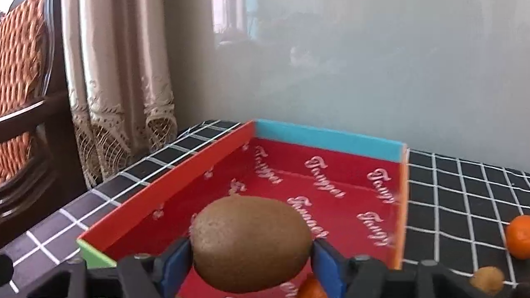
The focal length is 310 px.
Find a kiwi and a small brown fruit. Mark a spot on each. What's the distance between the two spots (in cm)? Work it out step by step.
Kiwi: pixel (250, 244), depth ≈ 10.9 cm
Small brown fruit: pixel (489, 278), depth ≈ 15.9 cm
Gap across the image ≈ 17.3 cm
Depth gap = 15.9 − 10.9 = 5.0 cm
Distance = √(gap across the image² + depth gap²) = √(17.3² + 5.0²) = 18.0 cm
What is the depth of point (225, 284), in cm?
11.0
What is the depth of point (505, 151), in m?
0.367
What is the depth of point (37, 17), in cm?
53.5
